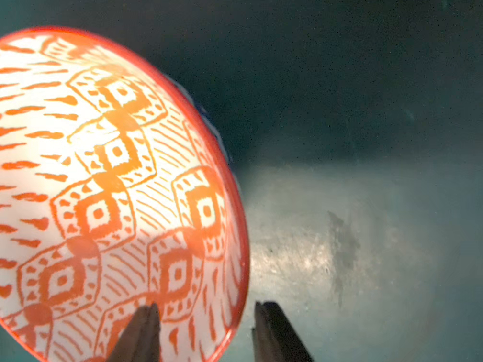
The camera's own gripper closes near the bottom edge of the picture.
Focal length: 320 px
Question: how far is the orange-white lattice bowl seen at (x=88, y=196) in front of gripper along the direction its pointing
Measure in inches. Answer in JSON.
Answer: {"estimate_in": 2.1}

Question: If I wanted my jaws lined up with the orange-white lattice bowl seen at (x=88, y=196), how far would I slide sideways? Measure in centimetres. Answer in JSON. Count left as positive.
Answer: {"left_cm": 5.2}

